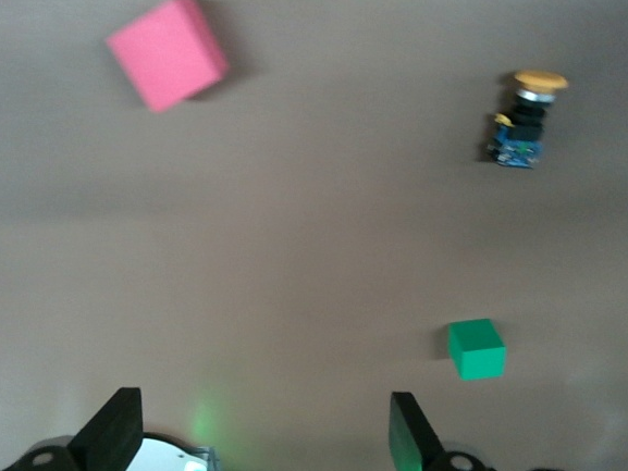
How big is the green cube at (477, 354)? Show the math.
Real size ≈ 6.9 cm
Edge pixels: (473, 320), (480, 378)
Size in pixels = √((480 − 473)² + (378 − 320)²) = 58 px
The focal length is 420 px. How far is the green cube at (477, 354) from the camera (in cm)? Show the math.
Distance = focal length × real size ÷ size in pixels = 420 × 6.9 ÷ 58 = 50.0 cm
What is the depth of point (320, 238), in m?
0.458
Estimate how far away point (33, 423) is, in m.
0.625
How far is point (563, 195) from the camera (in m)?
0.433
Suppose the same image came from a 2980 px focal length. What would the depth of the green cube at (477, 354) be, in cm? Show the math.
Distance = focal length × real size ÷ size in pixels = 2980 × 6.9 ÷ 58 = 354.5 cm
